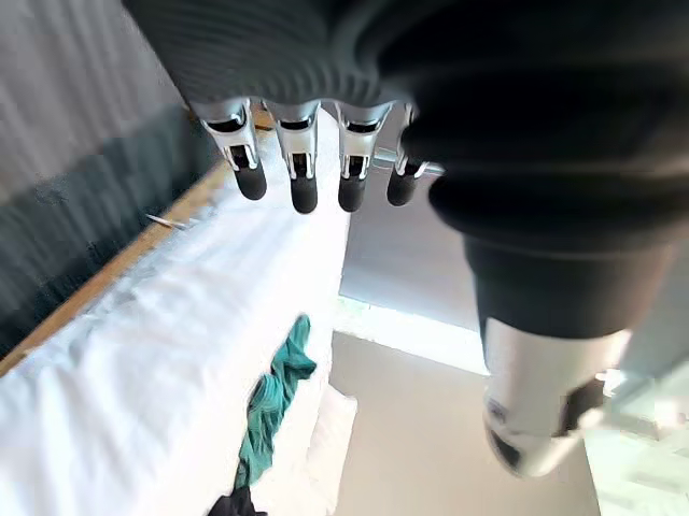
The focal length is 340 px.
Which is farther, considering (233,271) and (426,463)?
(426,463)

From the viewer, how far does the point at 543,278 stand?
75 mm

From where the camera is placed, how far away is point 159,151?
94.6cm

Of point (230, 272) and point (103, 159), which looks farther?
point (103, 159)

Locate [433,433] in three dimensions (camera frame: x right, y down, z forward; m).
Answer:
(0.395, 0.756, 1.623)

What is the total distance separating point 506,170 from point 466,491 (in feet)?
5.772

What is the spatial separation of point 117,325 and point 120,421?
129mm

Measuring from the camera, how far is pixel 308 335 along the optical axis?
0.715 metres

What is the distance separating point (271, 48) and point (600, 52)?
2.22 inches

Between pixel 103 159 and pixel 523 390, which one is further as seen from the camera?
pixel 103 159

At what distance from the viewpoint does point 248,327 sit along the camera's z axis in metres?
0.509

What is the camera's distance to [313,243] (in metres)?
0.699

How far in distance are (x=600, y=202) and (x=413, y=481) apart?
1.698 metres

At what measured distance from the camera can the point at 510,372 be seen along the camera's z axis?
0.102 meters

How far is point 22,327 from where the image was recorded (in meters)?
0.720

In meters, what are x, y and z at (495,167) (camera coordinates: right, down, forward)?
(0.027, -0.021, 0.063)

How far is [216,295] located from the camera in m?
0.515
